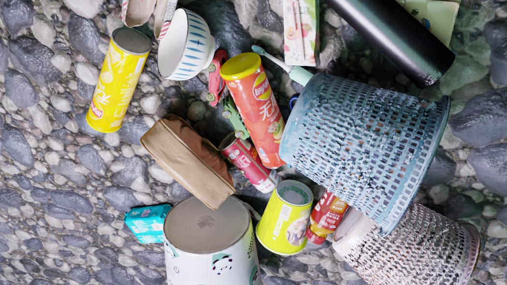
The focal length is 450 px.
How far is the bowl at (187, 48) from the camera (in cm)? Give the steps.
Edge pixels: (181, 8), (181, 80)
Physical size across the line of sight: about 12.0 cm
Size in pixels = 80 - 8 = 72 px
Depth = focal length * physical size / size in pixels = 450 * 12.0 / 72 = 75.0 cm
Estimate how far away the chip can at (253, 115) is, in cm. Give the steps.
Edge pixels: (234, 56), (284, 164)
Physical size across the line of sight: about 21.1 cm
Size in pixels = sqrt((284 - 234)^2 + (164 - 56)^2) = 119 px
Depth = focal length * physical size / size in pixels = 450 * 21.1 / 119 = 79.8 cm
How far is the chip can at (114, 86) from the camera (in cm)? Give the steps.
Edge pixels: (135, 29), (102, 133)
Physical size across the line of sight: about 20.2 cm
Size in pixels = sqrt((135 - 102)^2 + (133 - 29)^2) = 109 px
Depth = focal length * physical size / size in pixels = 450 * 20.2 / 109 = 83.4 cm
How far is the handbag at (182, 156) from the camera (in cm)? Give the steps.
Edge pixels: (155, 122), (232, 194)
Physical size across the line of sight: about 20.5 cm
Size in pixels = sqrt((232 - 155)^2 + (194 - 122)^2) = 105 px
Depth = focal length * physical size / size in pixels = 450 * 20.5 / 105 = 87.9 cm
